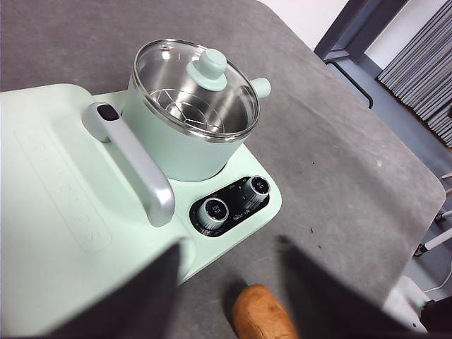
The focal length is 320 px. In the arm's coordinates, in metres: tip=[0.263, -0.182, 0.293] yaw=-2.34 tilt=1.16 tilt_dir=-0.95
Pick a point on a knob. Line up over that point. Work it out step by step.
Knob: at (214, 211)
Where the gripper would land: below the image
Error right in the image ≈ 0.051 m
Error up in the image ≈ 0.158 m
Image right, in the arm's axes = (cos(yaw), sin(yaw)) = (cos(-2.34), sin(-2.34)) = (-0.696, -0.718)
Image up, in the arm's axes = (-sin(yaw), cos(yaw)) = (0.718, -0.696)
Move = error right * image right + error up * image up = 0.051 * (-0.696, -0.718) + 0.158 * (0.718, -0.696) = (0.078, -0.147) m
Target = tip + move = (0.263, -0.182) + (0.078, -0.147) = (0.341, -0.329) m
Distance to move = sqrt(0.078^2 + (-0.147)^2) = 0.166 m
Lined up to begin with (within 0.02 m)? 0.166 >= 0.02, so no
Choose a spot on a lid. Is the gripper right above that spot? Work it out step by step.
Lid: at (188, 85)
Where the gripper would land: below the image
Error right in the image ≈ -0.013 m
Error up in the image ≈ 0.272 m
Image right, in the arm's axes = (cos(yaw), sin(yaw)) = (cos(-2.34), sin(-2.34)) = (-0.696, -0.718)
Image up, in the arm's axes = (-sin(yaw), cos(yaw)) = (0.718, -0.696)
Move = error right * image right + error up * image up = -0.013 * (-0.696, -0.718) + 0.272 * (0.718, -0.696) = (0.204, -0.180) m
Target = tip + move = (0.263, -0.182) + (0.204, -0.180) = (0.467, -0.362) m
Distance to move = sqrt(0.204^2 + (-0.180)^2) = 0.272 m
Lined up (within 0.02 m)? 0.272 >= 0.02, so no
